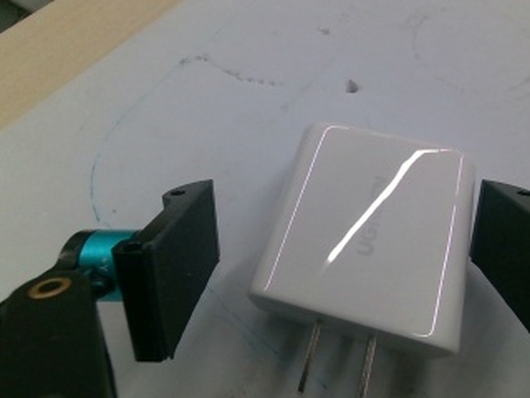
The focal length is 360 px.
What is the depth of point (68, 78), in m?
0.149
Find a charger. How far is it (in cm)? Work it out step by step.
Position in the image: (363, 266)
Endpoints: (264, 252), (464, 273)
Span in the image = √((464 - 264)² + (273 - 252)²) = 201 px
Physical span ≈ 4.4 cm
Distance = focal length × physical span / span in the image = 360 × 4.4 / 201 = 7.9 cm
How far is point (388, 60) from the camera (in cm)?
14.2
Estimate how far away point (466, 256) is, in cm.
7.4
